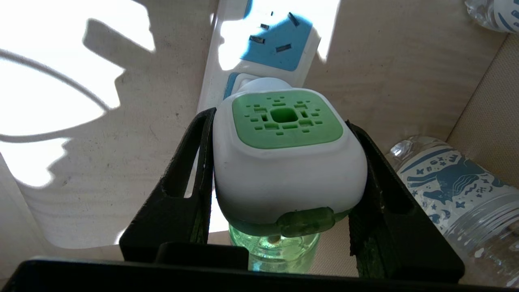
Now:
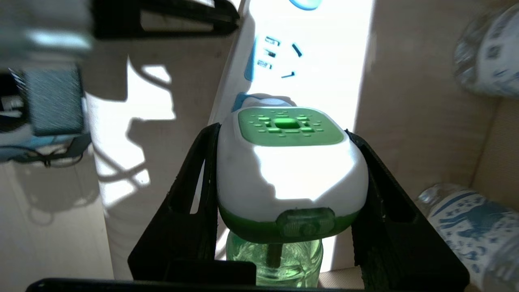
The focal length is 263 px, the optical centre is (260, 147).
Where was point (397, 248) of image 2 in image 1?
on the gripper
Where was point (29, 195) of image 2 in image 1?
out of view
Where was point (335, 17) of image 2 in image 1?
out of view
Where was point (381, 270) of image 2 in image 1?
on the gripper
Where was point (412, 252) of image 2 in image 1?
on the gripper
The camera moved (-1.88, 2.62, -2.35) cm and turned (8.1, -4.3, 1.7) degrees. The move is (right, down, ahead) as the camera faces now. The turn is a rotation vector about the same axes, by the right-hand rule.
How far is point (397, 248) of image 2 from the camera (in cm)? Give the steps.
Match in image 1: it moves with the camera, so can't triangulate
Depth by eye ≈ 6.6 cm
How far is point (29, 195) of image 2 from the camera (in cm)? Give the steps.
Match in image 1: out of view, so can't triangulate
Depth by eye ≈ 95.3 cm
